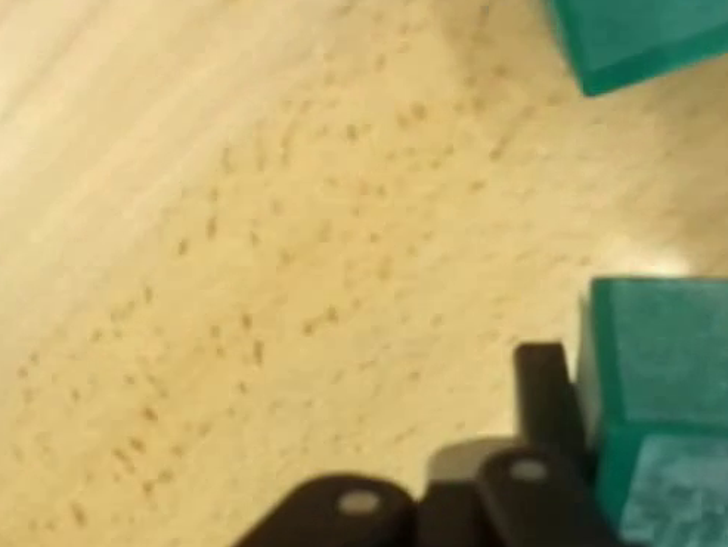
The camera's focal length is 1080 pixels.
Query: How far away does the surface at (474, 528) sit from the point where this was shot, in mm?
Result: 116mm.
Query: Guess how far the surface at (400, 447) is from the lens. Use mm.
Result: 253mm.
Query: Estimate the distance between the camera and the surface at (558, 308). Use mm.
Result: 237mm.
